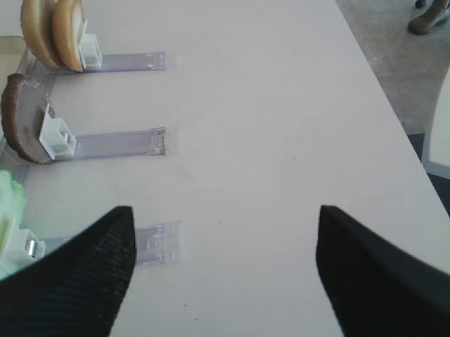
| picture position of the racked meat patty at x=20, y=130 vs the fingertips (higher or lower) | Higher |
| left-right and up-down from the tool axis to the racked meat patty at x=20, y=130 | Left: 18.6 cm, down: 2.5 cm |
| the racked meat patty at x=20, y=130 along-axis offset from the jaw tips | 19.9 cm |
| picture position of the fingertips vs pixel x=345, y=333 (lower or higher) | Higher |
